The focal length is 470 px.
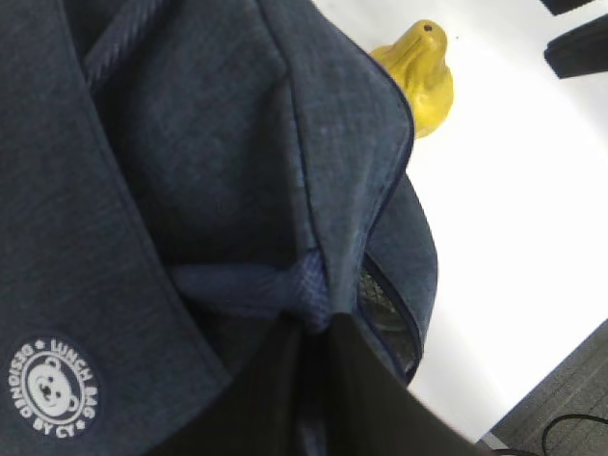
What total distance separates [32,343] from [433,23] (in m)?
0.29

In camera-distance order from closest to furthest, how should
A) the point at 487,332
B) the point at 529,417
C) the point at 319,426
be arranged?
the point at 319,426 → the point at 487,332 → the point at 529,417

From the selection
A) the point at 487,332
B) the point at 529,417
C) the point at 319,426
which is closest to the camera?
the point at 319,426

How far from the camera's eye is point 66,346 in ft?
0.41

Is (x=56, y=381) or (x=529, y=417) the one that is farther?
(x=529, y=417)

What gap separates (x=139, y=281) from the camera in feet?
0.39

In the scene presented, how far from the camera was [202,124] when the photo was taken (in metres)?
0.12

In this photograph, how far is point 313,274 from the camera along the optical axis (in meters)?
0.10

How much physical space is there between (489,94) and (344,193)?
345mm

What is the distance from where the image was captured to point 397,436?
6.8 cm

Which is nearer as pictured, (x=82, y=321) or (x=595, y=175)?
(x=82, y=321)

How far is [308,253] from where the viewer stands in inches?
4.13

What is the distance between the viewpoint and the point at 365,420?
0.07 metres

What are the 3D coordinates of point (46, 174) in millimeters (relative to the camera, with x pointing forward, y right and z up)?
(123, -66, 14)

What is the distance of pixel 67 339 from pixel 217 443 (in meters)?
0.08

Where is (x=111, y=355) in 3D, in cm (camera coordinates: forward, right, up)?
(12.3, -4.9, -3.2)

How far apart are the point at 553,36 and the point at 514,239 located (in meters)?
0.20

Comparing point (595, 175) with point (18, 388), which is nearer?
point (18, 388)

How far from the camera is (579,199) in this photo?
40.9cm

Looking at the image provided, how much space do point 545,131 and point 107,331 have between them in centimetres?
40.5

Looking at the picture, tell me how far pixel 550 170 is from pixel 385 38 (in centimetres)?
18.0

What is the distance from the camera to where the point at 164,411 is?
0.12 metres

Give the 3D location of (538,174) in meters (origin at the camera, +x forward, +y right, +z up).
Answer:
(0.402, 0.198, 0.045)
